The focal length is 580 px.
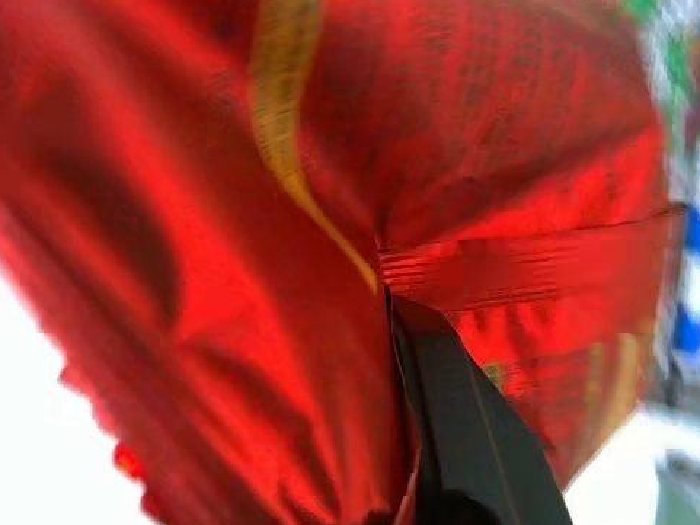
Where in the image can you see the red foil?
(293, 233)

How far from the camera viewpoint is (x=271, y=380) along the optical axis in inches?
2.77

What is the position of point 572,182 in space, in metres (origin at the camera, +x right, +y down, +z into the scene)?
(0.044, -0.016, 0.115)

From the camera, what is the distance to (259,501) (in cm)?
6.7

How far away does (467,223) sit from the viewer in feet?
0.353

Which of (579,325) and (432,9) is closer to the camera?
(432,9)

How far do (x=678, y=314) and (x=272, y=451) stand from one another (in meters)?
0.378

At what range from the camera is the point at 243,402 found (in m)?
0.070

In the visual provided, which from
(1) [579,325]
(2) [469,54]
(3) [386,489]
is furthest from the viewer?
(1) [579,325]

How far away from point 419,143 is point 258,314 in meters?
0.044

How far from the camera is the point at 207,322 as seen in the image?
7.1 cm

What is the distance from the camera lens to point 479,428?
0.070m

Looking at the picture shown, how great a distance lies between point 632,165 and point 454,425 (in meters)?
0.079

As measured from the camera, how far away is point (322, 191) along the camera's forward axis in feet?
0.273

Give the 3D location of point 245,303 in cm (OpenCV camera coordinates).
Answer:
(-1.3, 0.5, 7.1)

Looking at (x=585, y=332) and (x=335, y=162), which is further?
(x=585, y=332)

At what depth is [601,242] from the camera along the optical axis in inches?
4.75

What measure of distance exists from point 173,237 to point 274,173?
0.016 m
